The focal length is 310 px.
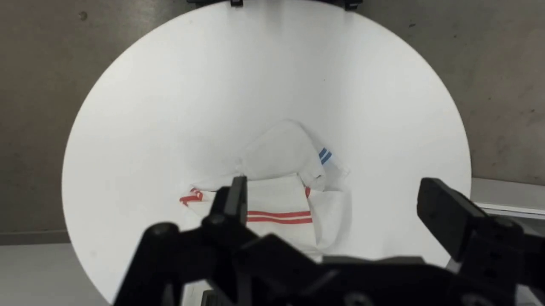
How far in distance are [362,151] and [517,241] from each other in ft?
1.924

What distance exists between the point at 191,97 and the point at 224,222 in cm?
54.9

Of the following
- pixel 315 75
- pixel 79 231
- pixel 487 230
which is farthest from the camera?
pixel 79 231

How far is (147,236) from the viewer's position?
0.104m

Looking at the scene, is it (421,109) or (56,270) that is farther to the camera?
(56,270)

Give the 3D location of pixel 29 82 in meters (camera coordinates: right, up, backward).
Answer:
(-0.978, 0.288, -1.257)

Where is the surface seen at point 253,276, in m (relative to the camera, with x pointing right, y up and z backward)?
(-0.006, -0.037, -0.093)

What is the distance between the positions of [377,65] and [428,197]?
534 millimetres

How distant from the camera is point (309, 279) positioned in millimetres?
82

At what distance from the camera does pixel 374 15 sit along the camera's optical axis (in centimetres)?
131.7

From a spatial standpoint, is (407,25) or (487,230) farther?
(407,25)

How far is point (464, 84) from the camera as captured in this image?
1.422 meters

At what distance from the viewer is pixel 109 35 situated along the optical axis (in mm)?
1223

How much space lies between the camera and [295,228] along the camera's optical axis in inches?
24.07

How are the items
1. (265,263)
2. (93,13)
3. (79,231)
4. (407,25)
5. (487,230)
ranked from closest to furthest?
(265,263) → (487,230) → (79,231) → (93,13) → (407,25)

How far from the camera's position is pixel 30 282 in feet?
3.906

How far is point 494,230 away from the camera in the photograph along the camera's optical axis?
111mm

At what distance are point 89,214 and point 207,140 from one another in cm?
32.0

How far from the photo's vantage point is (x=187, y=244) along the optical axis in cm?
10.8

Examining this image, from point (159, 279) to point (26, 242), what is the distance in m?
1.794

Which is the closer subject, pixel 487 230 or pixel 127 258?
pixel 487 230

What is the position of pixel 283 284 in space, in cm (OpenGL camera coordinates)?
(0.3, -3.4, -8.1)

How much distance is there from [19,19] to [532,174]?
238.4cm
